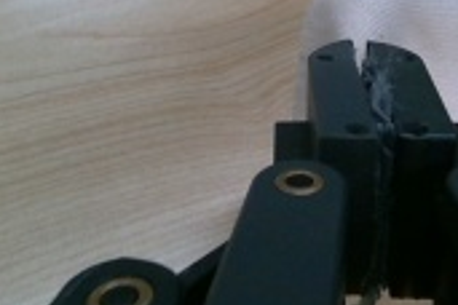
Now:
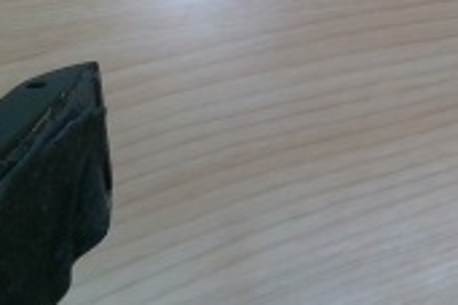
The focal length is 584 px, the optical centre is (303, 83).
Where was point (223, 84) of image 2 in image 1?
out of view
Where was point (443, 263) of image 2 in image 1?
out of view
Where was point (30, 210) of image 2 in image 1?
on the gripper
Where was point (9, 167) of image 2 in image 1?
on the gripper
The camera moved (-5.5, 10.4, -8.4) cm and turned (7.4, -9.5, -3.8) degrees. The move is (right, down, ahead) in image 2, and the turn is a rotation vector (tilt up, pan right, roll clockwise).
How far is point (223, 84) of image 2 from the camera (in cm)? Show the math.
Same point in image 1: out of view, so can't triangulate
Depth ≈ 17.8 cm
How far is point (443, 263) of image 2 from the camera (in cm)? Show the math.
Same point in image 1: out of view, so can't triangulate
Depth ≈ 14.8 cm
